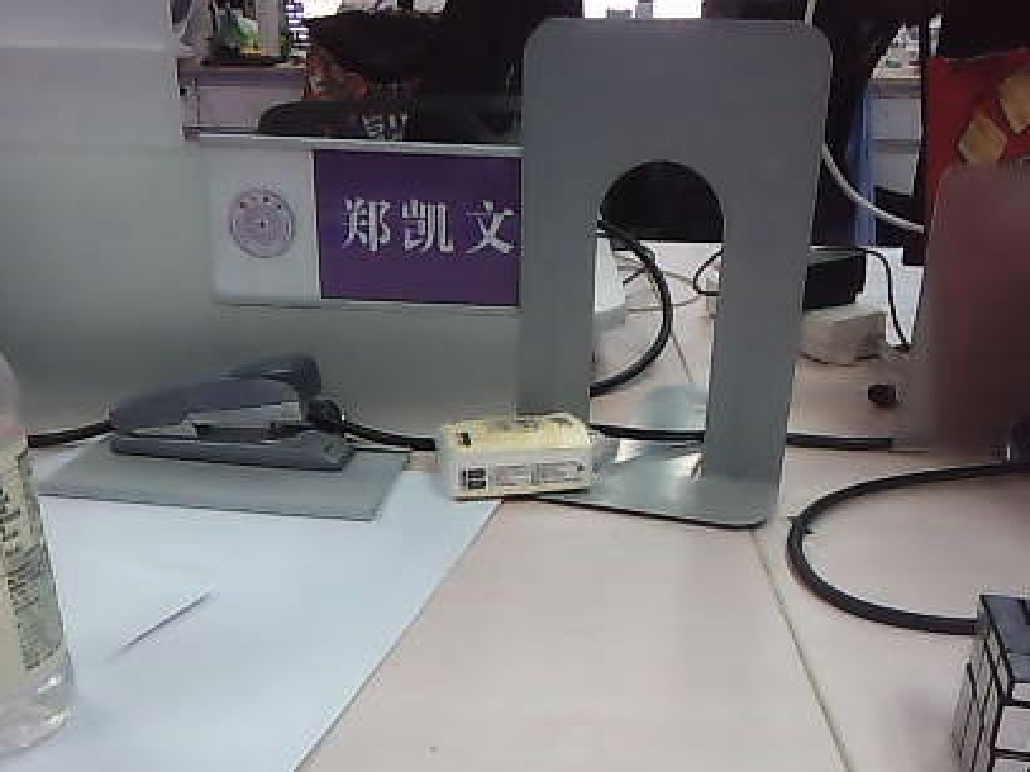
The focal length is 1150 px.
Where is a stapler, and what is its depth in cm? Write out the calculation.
Pixel: (244, 416)
Edge pixels: (112, 412), (304, 412)
Size in pixels = 304 - 112 = 192 px
True size ≈ 11.3 cm
Distance from the camera = focal length × true size / size in pixels = 1150 × 11.3 / 192 = 67.7 cm
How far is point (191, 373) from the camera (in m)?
0.675
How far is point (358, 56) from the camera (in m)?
3.004
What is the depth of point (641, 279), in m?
0.978
